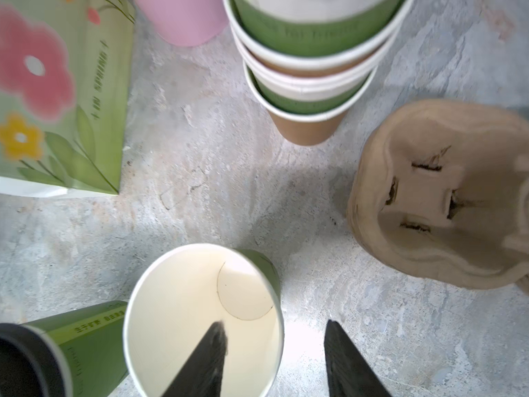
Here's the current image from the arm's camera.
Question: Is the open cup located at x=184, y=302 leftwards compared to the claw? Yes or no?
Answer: yes

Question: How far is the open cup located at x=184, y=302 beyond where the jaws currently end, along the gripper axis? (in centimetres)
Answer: approx. 6.3 cm

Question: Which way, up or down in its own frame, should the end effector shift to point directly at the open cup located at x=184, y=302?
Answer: down

